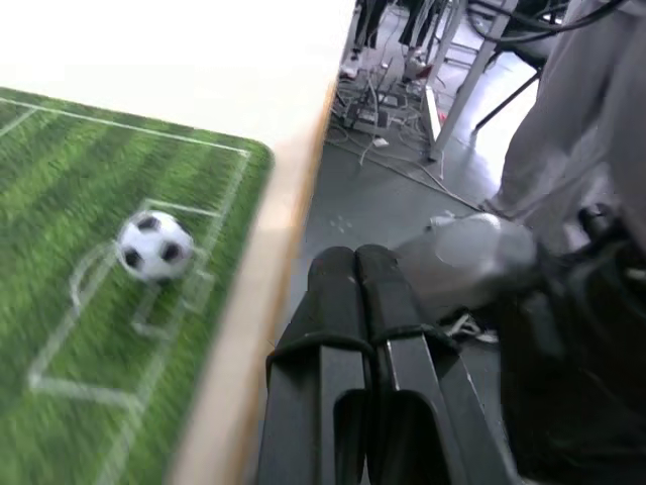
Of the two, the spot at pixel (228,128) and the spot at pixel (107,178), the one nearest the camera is the spot at pixel (107,178).
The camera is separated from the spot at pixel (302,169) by 19.5 cm.
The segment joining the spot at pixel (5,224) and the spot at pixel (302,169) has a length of 12.1 cm.
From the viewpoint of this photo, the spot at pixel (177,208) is 16.2 cm away.
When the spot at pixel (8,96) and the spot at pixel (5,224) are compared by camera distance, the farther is the spot at pixel (8,96).
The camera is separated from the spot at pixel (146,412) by 10.4 cm.
